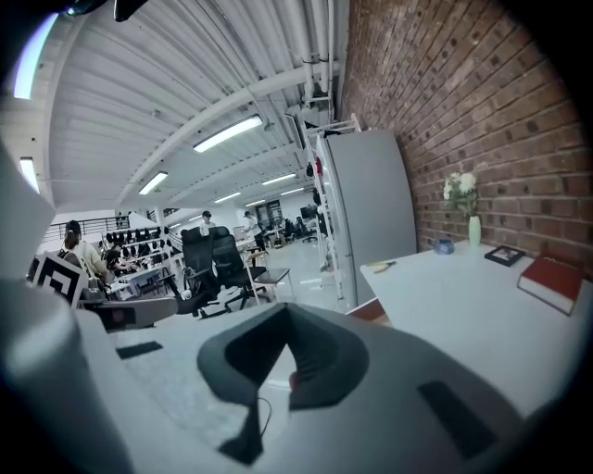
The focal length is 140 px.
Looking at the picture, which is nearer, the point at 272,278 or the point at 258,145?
the point at 272,278

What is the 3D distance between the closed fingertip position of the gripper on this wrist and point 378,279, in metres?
0.443

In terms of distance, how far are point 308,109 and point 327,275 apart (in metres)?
2.532

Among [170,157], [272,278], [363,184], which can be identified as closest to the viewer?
[363,184]

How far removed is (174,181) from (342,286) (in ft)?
14.724

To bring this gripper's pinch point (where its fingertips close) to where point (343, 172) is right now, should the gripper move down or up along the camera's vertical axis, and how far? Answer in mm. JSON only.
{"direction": "up", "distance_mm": 466}

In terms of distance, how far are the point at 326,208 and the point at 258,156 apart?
2851mm

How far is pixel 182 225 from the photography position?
3951mm

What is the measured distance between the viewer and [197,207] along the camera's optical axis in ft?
12.624

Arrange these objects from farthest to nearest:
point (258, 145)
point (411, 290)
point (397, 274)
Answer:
point (258, 145) → point (397, 274) → point (411, 290)

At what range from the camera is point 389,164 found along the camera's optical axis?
76.7cm

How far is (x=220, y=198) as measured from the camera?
4.068 m

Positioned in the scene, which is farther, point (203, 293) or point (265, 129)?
point (265, 129)

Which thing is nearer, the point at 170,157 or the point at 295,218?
the point at 170,157

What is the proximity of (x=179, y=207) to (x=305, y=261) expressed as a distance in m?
4.197

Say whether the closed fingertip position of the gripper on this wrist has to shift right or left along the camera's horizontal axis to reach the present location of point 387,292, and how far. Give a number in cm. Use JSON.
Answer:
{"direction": "right", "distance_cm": 28.2}

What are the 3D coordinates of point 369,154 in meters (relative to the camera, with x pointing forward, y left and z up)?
(0.782, -0.515, 0.546)

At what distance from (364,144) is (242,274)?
181.8 centimetres

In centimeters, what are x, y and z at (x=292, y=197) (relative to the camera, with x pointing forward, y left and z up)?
(425.1, -2.4, 120.1)

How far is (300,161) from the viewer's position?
3.920m

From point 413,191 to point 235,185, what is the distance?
4.535m

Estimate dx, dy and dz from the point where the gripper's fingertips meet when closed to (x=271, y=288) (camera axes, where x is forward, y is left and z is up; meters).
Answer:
(1.889, 0.284, -0.722)

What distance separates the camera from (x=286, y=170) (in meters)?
4.098

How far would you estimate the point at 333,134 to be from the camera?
80.9cm

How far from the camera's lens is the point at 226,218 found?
431.8 centimetres

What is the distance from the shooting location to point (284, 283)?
219.3 cm

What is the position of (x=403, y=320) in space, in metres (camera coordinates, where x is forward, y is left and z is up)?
(0.224, -0.238, -0.180)
